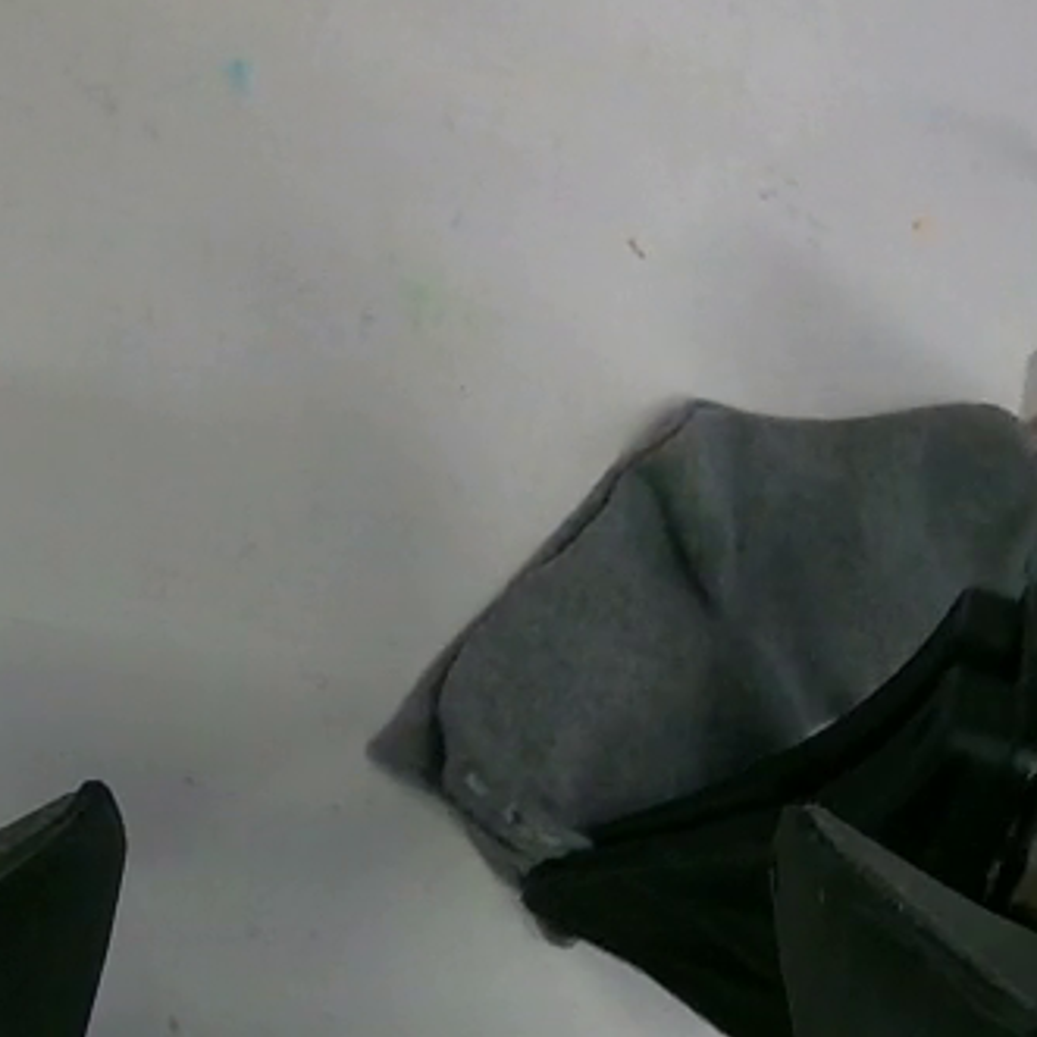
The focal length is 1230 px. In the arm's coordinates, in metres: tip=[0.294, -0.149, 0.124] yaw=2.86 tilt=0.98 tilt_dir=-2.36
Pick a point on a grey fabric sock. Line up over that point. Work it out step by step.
Grey fabric sock: at (759, 565)
Where the gripper would land: (132, 738)
Gap right in the picture ~ 0.170 m
Gap up in the picture ~ 0.038 m
Picture right, in the arm's axes = (cos(yaw), sin(yaw)) = (cos(2.86), sin(2.86)) = (-0.961, 0.278)
Picture up, in the arm's axes = (-sin(yaw), cos(yaw)) = (-0.278, -0.961)
Move = gap right * picture right + gap up * picture up = 0.170 * (-0.961, 0.278) + 0.038 * (-0.278, -0.961) = (-0.174, 0.011) m
Goal = tip + move = (0.294, -0.149) + (-0.174, 0.011) = (0.120, -0.138) m
Length of the move = sqrt((-0.174)**2 + 0.011**2) = 0.174 m
Lined up to begin with (within 0.02 m)? 0.174 >= 0.02, so no
